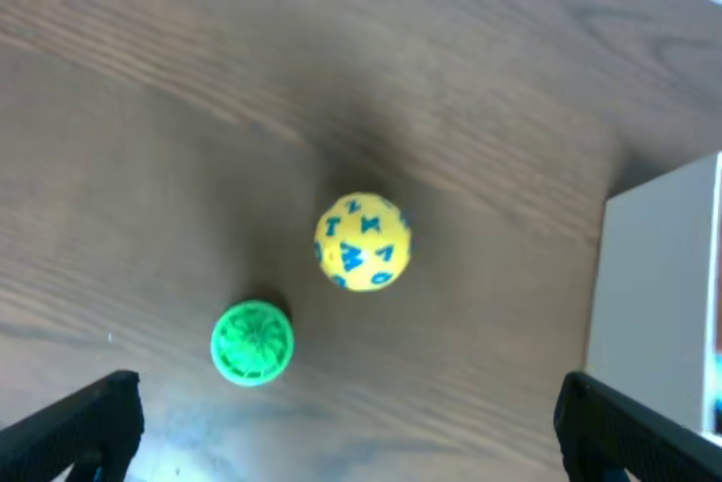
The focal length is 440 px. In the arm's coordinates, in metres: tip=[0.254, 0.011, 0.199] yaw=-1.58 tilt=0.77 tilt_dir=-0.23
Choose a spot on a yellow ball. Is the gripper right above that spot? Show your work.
Yellow ball: pixel (361, 241)
Where the gripper would land: (278, 378)
Offset right in the image ≈ 0.043 m
Offset up in the image ≈ 0.080 m
Image right, in the arm's axes = (cos(yaw), sin(yaw)) = (cos(-1.58), sin(-1.58)) = (-0.009, -1.000)
Image up, in the arm's axes = (-sin(yaw), cos(yaw)) = (1.000, -0.009)
Move = offset right * image right + offset up * image up = 0.043 * (-0.009, -1.000) + 0.080 * (1.000, -0.009) = (0.080, -0.044) m
Goal = tip + move = (0.254, 0.011) + (0.080, -0.044) = (0.334, -0.033) m
Length of the move = sqrt(0.080^2 + (-0.044)^2) = 0.091 m
Lined up (within 0.02 m)? 0.091 >= 0.02, so no
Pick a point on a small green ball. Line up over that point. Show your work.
Small green ball: pixel (252, 343)
Where the gripper would land: (278, 378)
Offset right in the image ≈ -0.017 m
Offset up in the image ≈ 0.021 m
Image right, in the arm's axes = (cos(yaw), sin(yaw)) = (cos(-1.58), sin(-1.58)) = (-0.009, -1.000)
Image up, in the arm's axes = (-sin(yaw), cos(yaw)) = (1.000, -0.009)
Move = offset right * image right + offset up * image up = -0.017 * (-0.009, -1.000) + 0.021 * (1.000, -0.009) = (0.021, 0.017) m
Goal = tip + move = (0.254, 0.011) + (0.021, 0.017) = (0.275, 0.028) m
Length of the move = sqrt(0.021^2 + 0.017^2) = 0.027 m
Lined up before the move (within 0.02 m)? 0.027 >= 0.02, so no
